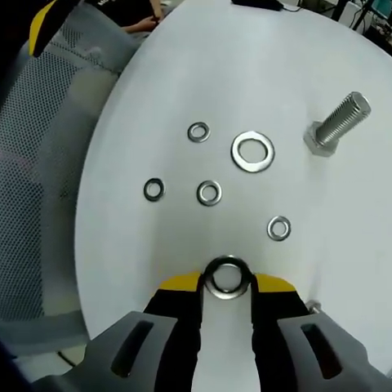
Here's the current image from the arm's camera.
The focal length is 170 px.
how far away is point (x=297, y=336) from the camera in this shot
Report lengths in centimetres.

Roughly 3.9 centimetres

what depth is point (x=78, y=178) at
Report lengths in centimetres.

Roughly 16.3 centimetres

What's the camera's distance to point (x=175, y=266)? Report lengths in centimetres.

Roughly 12.6 centimetres

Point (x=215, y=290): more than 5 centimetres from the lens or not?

Yes

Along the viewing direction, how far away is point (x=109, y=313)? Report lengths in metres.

Roughly 0.130 metres

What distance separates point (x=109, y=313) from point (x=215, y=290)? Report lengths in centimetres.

Roughly 11.6 centimetres

